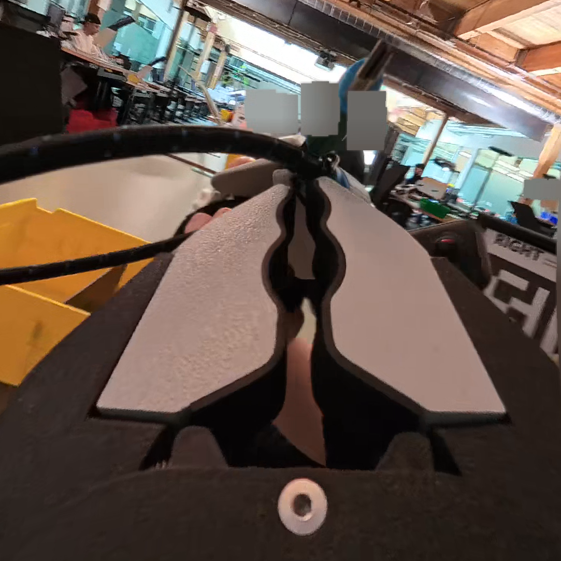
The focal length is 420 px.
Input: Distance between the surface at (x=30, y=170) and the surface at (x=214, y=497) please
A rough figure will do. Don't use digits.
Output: Seven centimetres
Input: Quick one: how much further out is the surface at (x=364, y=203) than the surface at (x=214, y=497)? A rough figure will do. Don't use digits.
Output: Six centimetres
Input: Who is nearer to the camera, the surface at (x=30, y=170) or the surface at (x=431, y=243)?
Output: The surface at (x=30, y=170)
